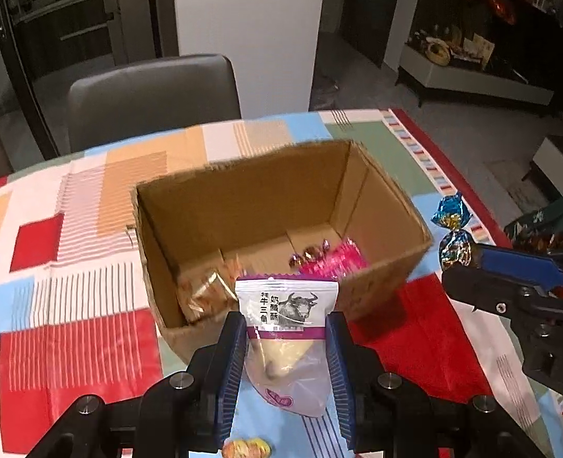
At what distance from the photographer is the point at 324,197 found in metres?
0.391

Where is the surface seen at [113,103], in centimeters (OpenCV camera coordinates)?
(-34.7, -26.1, 55.9)

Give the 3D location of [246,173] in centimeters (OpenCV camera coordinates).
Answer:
(-3.4, -5.5, 31.0)

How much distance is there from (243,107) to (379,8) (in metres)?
1.971

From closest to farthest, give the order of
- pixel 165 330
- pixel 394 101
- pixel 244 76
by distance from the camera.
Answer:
pixel 165 330 → pixel 244 76 → pixel 394 101

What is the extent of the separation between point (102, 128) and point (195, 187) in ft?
1.441

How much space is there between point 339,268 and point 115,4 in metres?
1.478

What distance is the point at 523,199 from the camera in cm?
161.3

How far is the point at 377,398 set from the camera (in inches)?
2.84

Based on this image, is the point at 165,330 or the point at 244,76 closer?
the point at 165,330

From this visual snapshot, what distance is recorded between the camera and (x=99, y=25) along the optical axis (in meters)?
2.212

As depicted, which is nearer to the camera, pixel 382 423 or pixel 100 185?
pixel 382 423

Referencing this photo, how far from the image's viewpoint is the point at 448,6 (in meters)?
1.790

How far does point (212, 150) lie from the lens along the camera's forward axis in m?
0.538

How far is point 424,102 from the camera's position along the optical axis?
221.6 cm

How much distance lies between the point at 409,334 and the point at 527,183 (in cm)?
211.8

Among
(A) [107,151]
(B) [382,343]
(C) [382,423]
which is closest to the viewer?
(C) [382,423]

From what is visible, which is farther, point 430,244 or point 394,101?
point 394,101

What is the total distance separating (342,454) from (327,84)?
1.784 meters

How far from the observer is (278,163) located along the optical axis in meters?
0.316

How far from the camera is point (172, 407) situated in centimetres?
6.5

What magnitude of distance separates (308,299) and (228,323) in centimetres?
3.4

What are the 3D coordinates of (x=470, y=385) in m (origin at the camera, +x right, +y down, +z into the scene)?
(0.235, 0.191, 0.310)
